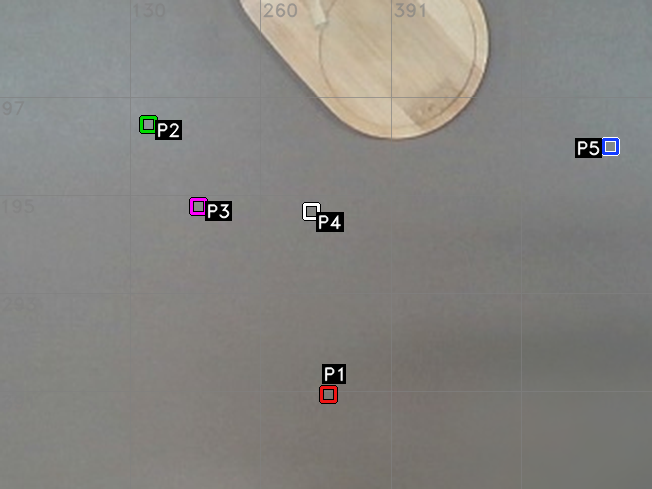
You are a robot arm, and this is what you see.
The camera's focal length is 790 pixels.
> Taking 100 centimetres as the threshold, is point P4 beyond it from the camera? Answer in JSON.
{"result": false}
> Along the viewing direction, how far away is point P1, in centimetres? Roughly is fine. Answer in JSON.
{"result_cm": 65}
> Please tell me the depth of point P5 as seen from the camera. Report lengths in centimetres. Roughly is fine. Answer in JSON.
{"result_cm": 64}
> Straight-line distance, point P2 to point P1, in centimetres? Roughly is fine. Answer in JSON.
{"result_cm": 27}
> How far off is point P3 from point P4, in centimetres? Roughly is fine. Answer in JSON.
{"result_cm": 9}
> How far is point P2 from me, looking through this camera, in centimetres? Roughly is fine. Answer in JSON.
{"result_cm": 62}
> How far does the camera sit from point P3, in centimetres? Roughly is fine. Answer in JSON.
{"result_cm": 63}
